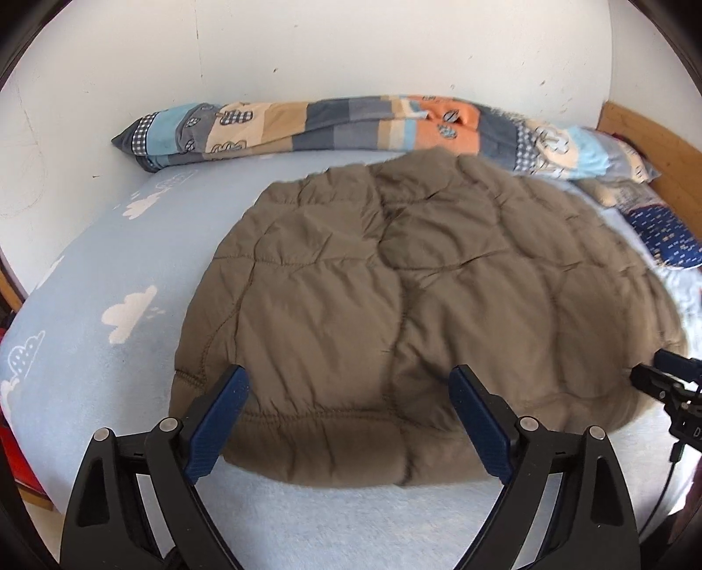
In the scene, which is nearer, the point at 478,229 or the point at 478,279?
the point at 478,279

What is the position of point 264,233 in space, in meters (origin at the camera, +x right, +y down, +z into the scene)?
(-0.068, -0.048, 0.206)

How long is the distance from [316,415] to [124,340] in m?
0.260

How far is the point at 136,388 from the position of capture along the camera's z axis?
0.184 m

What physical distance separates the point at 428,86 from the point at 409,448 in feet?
3.875

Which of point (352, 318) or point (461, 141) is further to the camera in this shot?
point (461, 141)

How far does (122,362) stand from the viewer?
202mm

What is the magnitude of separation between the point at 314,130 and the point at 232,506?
0.725 meters

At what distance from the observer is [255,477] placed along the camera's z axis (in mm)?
145

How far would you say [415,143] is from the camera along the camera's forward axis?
1.936 feet

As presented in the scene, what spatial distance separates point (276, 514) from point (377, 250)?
192 mm

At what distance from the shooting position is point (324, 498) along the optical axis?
0.138m

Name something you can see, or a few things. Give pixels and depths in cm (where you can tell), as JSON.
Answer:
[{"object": "light blue bed sheet", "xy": [88, 272]}, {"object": "rolled patchwork duvet", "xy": [333, 122], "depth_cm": 58.1}, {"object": "brown quilted jacket", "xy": [395, 280], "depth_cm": 15.3}]

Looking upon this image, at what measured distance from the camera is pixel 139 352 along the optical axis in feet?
0.699

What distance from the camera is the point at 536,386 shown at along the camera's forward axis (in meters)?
0.106

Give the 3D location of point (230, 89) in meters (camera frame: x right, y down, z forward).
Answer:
(-0.524, -0.895, 0.853)

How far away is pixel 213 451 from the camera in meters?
0.070

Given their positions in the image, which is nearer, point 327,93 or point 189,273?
point 189,273
